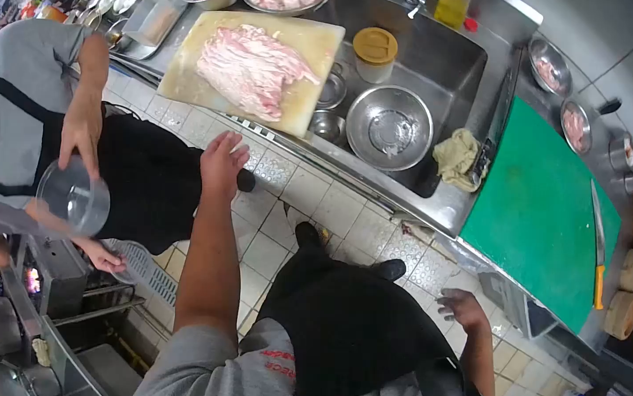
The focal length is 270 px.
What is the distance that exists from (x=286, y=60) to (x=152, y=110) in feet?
4.90

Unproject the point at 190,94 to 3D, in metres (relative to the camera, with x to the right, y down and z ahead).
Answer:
(-0.317, -0.268, 0.610)

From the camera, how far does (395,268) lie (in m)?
1.32

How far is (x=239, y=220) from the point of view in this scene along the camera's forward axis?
57.29 inches

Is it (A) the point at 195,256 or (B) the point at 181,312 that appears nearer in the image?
(B) the point at 181,312

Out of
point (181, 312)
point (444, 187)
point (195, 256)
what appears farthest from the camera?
point (444, 187)

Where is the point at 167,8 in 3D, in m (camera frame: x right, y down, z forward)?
(-0.452, -0.618, 0.618)

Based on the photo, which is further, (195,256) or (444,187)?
(444,187)

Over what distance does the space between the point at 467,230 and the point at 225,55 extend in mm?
689

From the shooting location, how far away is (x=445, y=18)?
55.3 cm

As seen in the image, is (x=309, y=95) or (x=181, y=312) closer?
(x=181, y=312)

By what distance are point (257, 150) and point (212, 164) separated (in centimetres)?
102.5

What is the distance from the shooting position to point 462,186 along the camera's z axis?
0.53 meters

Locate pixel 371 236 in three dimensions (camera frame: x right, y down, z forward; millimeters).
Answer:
(282, 194, 1358)

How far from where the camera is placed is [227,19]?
24.34 inches

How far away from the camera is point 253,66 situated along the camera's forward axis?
0.56 metres

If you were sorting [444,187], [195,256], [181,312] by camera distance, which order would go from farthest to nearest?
[444,187] > [195,256] > [181,312]

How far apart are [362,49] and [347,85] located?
0.498ft

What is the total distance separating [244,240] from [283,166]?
1.488 ft

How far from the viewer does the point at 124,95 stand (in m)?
1.60

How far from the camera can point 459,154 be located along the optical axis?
0.51 metres

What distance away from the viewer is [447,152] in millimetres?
536

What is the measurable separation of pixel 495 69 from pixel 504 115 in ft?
0.45
